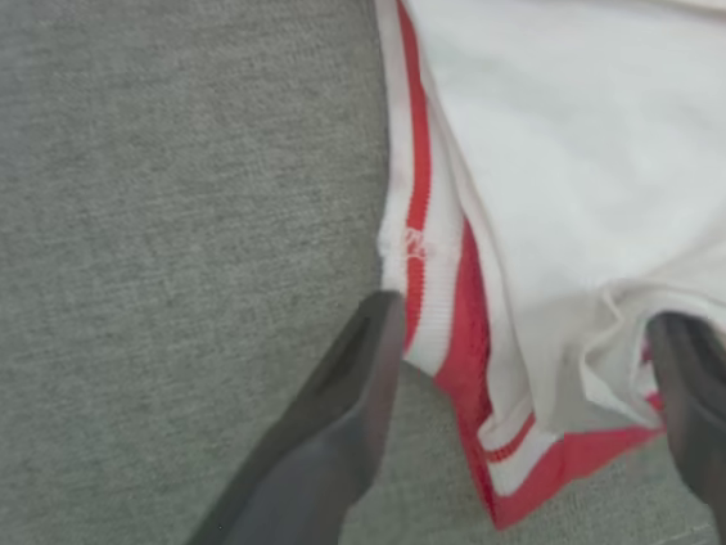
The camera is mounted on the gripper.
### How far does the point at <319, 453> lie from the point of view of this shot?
Measured from the camera, the point at <319, 453> is 0.077 metres away.

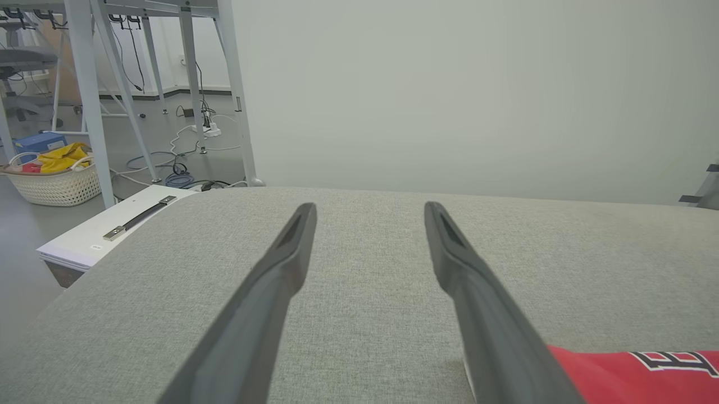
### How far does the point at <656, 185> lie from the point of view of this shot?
Measured from the camera, the point at <656, 185> is 0.643 metres away.

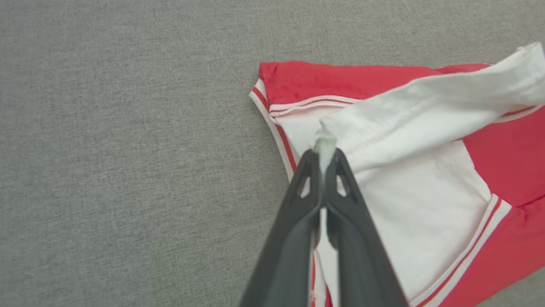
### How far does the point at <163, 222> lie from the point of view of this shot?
Measured from the camera, the point at <163, 222> is 0.199 metres away.

